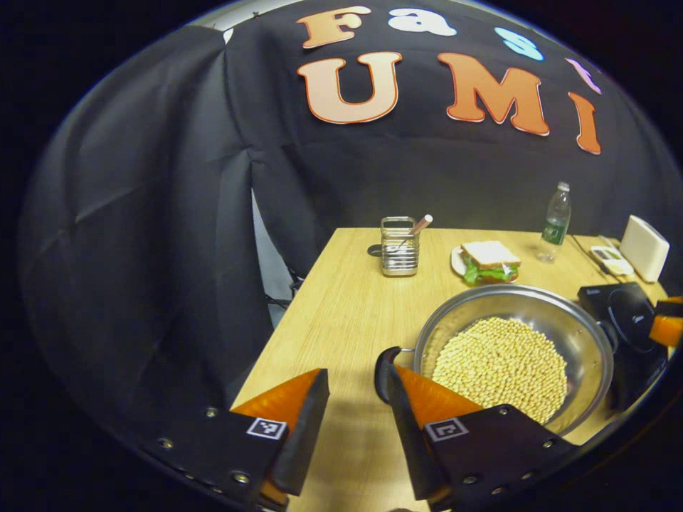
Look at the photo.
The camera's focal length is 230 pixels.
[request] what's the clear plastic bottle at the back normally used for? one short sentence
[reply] It's used for holding water or another drink.
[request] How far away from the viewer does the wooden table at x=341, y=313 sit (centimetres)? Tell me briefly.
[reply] The wooden table at x=341, y=313 sits about 34.9 cm away.
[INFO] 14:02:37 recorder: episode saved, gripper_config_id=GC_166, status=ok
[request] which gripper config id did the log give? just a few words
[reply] GC_166
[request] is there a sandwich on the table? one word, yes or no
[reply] Yes
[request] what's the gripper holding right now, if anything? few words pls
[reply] nothing, it's empty
